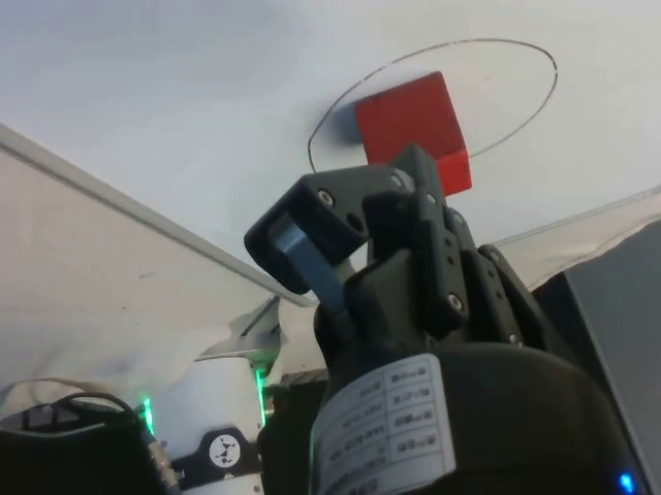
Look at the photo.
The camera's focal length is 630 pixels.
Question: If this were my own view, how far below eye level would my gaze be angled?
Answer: 21°

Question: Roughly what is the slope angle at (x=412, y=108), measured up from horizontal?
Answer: 89°

